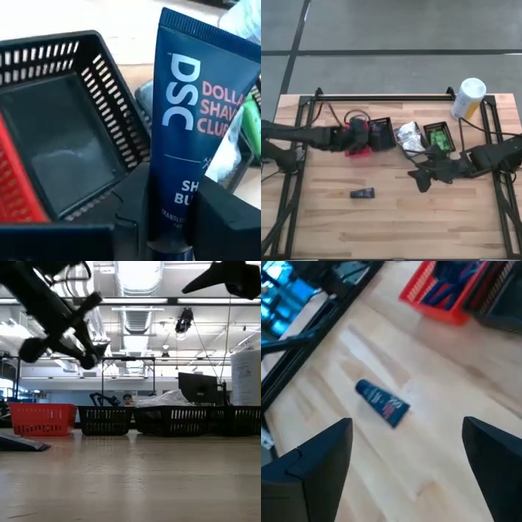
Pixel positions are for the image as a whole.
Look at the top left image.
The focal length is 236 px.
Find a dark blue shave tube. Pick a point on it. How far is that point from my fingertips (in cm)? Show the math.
Where the fingertips would meet: pixel (165, 173), depth ~ 11.0 cm
Dark blue shave tube: pixel (195, 130), depth ~ 6.6 cm
Forward = object depth - fingertip depth = 6.6 - 11.0 = -4.4 cm
Right of the fingertips ~ 0.5 cm
Down from the fingertips ~ -2.0 cm
Total distance = sqrt(forward**2 + right**2 + down**2) = sqrt((-4.4)**2 + 0.5**2 + (-2.0)**2) = 4.9 cm
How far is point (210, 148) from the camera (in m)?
0.07
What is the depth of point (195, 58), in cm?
6.2
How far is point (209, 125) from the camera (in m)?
0.07
